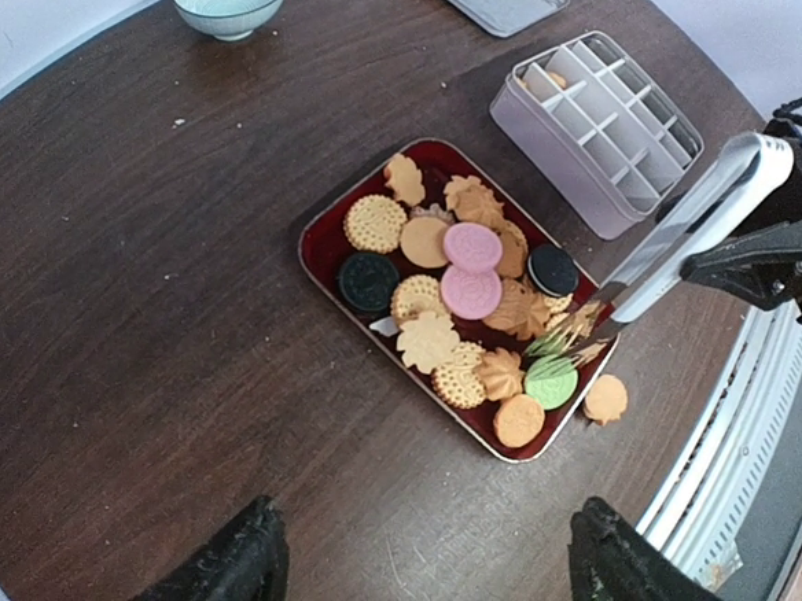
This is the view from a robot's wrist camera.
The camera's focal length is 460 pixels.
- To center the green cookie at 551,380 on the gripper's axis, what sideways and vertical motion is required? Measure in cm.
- 9.4 cm to the right and 11.8 cm down
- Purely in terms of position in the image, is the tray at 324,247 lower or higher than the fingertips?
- Higher
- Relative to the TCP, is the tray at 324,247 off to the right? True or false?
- False
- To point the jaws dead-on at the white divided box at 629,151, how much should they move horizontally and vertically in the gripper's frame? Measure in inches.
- 8.0 in to the right and 1.4 in up
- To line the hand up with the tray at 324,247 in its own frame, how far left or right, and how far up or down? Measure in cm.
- 7.8 cm to the left and 2.8 cm down
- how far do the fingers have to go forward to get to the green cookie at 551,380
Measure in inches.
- Roughly 8.5 in
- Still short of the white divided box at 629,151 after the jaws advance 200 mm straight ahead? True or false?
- True
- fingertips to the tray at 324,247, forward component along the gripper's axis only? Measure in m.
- Roughly 0.259 m
